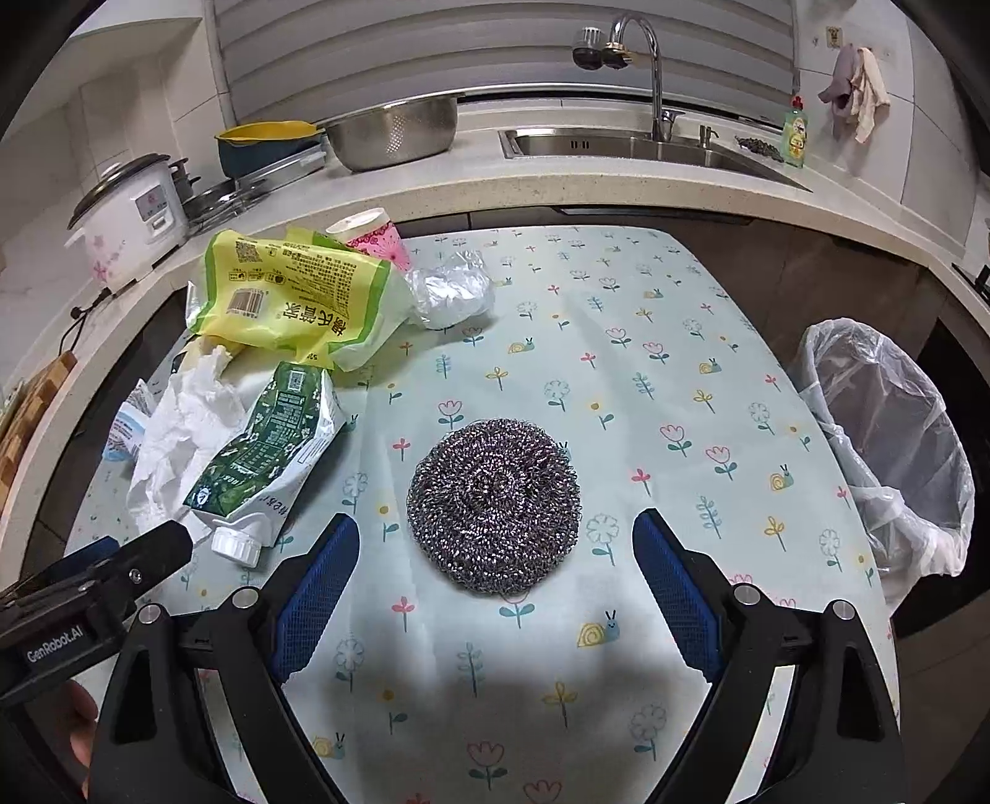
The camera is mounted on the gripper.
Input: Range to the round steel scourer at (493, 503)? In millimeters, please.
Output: 153 millimeters or so.
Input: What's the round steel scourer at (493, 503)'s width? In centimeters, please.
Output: Looks like 7.1 centimeters.
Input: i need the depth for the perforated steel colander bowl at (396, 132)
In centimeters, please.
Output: About 47.6 centimeters from the camera.
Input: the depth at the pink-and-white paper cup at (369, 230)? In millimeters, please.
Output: About 291 millimeters.
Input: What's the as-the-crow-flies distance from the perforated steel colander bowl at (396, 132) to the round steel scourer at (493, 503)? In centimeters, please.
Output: Looks like 60.8 centimeters.
